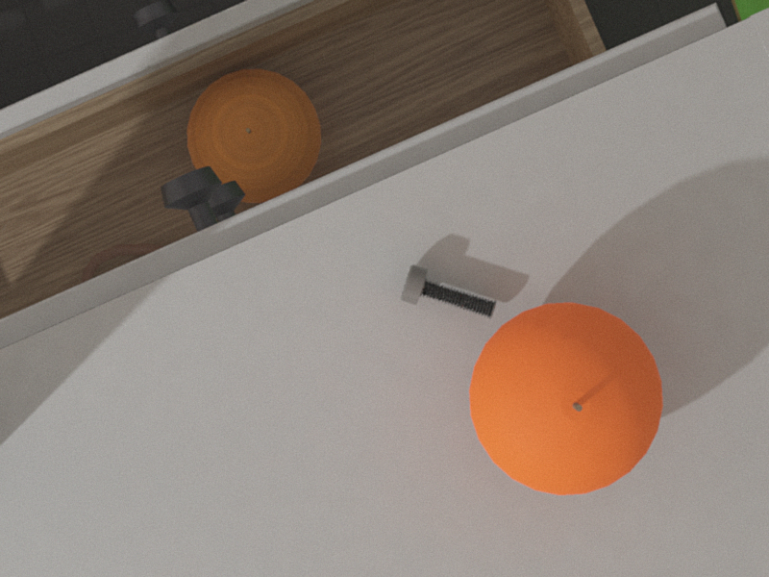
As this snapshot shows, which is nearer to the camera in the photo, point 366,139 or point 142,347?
point 142,347

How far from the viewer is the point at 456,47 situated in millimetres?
1036

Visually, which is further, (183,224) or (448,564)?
(183,224)

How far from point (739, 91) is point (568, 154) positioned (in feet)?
0.239

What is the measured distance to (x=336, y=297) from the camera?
2.185ft

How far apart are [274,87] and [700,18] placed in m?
0.353

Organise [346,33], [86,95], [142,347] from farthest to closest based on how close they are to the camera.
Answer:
[346,33] → [86,95] → [142,347]

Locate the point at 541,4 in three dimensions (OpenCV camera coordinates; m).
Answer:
(0.098, -0.177, 1.036)

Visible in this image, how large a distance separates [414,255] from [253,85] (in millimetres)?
336

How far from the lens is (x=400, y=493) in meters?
0.667

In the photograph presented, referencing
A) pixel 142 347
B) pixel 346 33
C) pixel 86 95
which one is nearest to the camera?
pixel 142 347

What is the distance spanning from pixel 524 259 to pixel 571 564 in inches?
4.89

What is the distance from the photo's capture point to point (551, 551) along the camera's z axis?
0.667 meters

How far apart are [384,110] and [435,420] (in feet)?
1.331

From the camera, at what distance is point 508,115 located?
0.680m

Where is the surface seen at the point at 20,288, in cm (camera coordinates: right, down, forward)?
(-22.8, 0.0, 103.8)

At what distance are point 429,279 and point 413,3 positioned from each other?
409mm

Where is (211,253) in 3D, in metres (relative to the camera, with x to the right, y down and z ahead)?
(-0.071, -0.014, 0.681)

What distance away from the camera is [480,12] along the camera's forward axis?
103.6 centimetres

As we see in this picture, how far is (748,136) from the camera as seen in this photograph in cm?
66.5

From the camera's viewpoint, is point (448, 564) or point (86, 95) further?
point (86, 95)

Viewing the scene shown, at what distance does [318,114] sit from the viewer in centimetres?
103.7

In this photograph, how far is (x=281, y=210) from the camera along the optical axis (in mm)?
681
